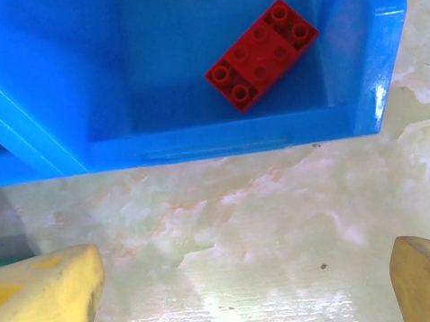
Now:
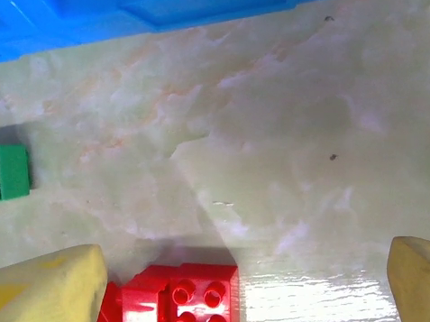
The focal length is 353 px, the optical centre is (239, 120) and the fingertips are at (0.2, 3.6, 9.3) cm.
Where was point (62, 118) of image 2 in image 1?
[74, 228]
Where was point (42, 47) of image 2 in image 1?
[60, 177]
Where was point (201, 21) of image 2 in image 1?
[208, 156]
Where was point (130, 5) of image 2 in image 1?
[150, 158]
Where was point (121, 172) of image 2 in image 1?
[131, 280]
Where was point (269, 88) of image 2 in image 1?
[266, 205]
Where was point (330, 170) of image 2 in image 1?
[322, 277]
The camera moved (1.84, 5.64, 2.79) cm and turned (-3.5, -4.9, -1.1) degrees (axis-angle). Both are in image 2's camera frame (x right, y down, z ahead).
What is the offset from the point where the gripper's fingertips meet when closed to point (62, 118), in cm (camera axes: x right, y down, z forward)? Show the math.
In image 1: (74, 228)
Lens distortion: small
With the camera's turn undone = (74, 228) rotated by (3.5, 4.9, 1.1) degrees = (110, 199)
Shift in y = 199 − 118 = 81 px
Pixels from centre = 199 − 120 = 79 px
Depth = (focal length × move down − pixels from centre × move ahead) ÷ shift = (353 × 5.64 − 79 × 2.79) ÷ 81 = (1990.92 − 220.41) ÷ 81 = 1770.51 ÷ 81 = 21.9 cm
Right of the camera = (x − centre x) × depth ÷ focal length = (62 − 239) × 21.9 ÷ 353 = -11.0 cm
Down from the camera = (y − centre y) × depth ÷ focal length = (118 − 120) × 21.9 ÷ 353 = -0.1 cm
Offset = (right, down, depth) − fingertips = (-11.0, -0.1, 21.9) − (0.2, 3.6, 9.3) = (-11.2, -3.7, 12.6) cm
Is that point where the fingertips would close? no
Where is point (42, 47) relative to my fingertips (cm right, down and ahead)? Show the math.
In image 1: (60, 177)
Lens distortion: small
With the camera's turn undone = (60, 177) rotated by (3.5, 4.9, 1.1) degrees = (97, 150)
Shift in y = 150 − 47 = 103 px
Pixels from centre = 150 − 120 = 30 px
Depth = (focal length × move down − pixels from centre × move ahead) ÷ shift = (353 × 5.64 − 30 × 2.79) ÷ 103 = (1990.92 − 83.7) ÷ 103 = 1907.22 ÷ 103 = 18.5 cm
Right of the camera ≈ -10.5 cm
Down from the camera ≈ -3.9 cm
Offset = (right, down, depth) − fingertips = (-10.5, -3.9, 18.5) − (0.2, 3.6, 9.3) = (-10.7, -7.5, 9.2) cm
Is that point where the fingertips would close? no
